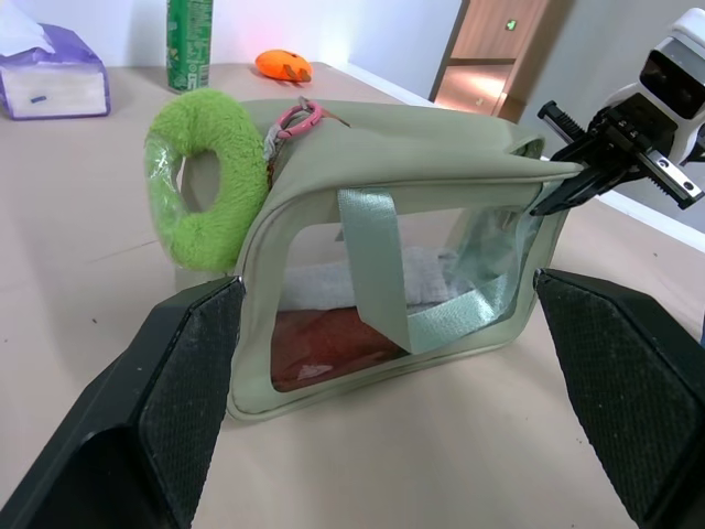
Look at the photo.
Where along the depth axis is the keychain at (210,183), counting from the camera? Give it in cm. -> 19.3 cm
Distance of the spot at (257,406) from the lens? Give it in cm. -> 22.9 cm
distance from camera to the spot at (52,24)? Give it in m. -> 0.459 m
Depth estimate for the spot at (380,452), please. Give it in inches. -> 9.3 in
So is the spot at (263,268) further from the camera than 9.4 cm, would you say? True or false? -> true
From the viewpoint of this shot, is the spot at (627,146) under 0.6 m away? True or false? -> true
